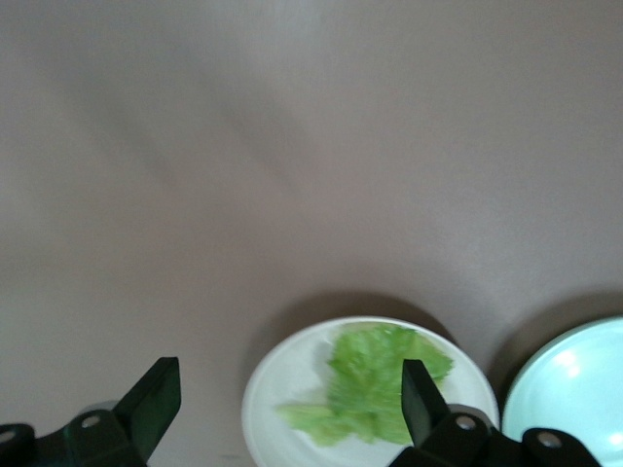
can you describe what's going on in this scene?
a white plate with a piece of green lettuce sits on a plain greyish surface, with part of a pale turquoise dish to its right. two black gripper fingers reach in from the bottom of the view.

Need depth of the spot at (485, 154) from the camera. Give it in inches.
11.5 inches

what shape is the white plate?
the white plate is round.

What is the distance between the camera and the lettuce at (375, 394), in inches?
13.5 inches

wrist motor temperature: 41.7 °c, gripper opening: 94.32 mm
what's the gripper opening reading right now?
the gripper opening reads 94.32 mm.

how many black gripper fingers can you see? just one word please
two

